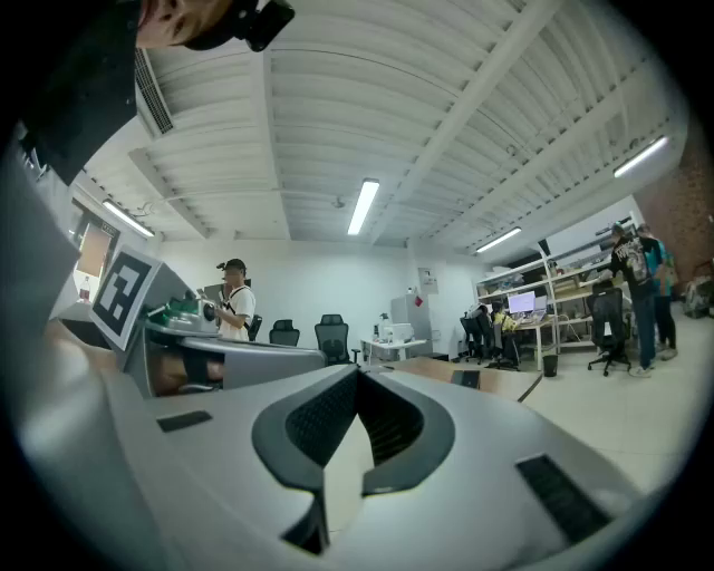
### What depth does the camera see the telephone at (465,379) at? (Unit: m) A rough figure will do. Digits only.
0.5

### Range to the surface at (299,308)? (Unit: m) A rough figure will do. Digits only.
2.8

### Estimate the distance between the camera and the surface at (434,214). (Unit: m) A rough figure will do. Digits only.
2.8

